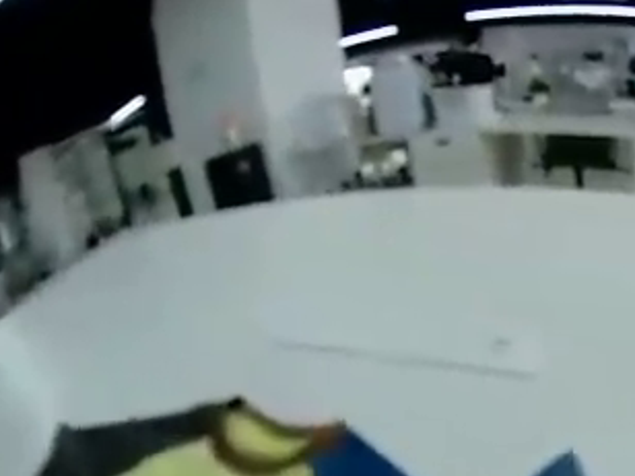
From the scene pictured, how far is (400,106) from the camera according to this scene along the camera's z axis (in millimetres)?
2364

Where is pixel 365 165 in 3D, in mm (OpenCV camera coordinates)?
(369, -596, 3541)

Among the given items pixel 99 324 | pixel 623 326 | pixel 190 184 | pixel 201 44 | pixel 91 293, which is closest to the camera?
pixel 623 326

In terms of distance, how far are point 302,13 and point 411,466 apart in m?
3.326

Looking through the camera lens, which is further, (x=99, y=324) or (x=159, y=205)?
(x=159, y=205)

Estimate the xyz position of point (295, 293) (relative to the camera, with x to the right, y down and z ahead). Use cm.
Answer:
(-3.0, 7.5, 59.9)

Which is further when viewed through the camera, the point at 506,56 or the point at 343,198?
the point at 506,56

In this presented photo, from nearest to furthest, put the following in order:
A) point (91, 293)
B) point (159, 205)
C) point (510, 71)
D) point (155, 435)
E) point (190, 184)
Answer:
1. point (155, 435)
2. point (91, 293)
3. point (190, 184)
4. point (510, 71)
5. point (159, 205)

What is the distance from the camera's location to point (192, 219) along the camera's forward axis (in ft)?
4.965

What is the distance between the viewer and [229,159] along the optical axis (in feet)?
9.042

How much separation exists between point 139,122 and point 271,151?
3.704 metres

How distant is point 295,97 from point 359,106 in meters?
0.537

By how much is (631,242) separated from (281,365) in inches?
19.69

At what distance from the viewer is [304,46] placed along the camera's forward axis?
9.937 feet

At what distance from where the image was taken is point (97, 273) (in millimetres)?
1263

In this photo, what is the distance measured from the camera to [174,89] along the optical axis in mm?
3126

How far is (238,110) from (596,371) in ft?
9.431

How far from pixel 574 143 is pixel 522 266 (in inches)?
107.56

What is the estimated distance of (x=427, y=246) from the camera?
63.7cm

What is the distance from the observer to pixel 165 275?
0.917m

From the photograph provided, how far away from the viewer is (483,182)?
2197 millimetres

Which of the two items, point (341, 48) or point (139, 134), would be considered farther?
point (139, 134)

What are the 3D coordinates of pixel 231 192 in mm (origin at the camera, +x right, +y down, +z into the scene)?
(-572, -316, 2830)
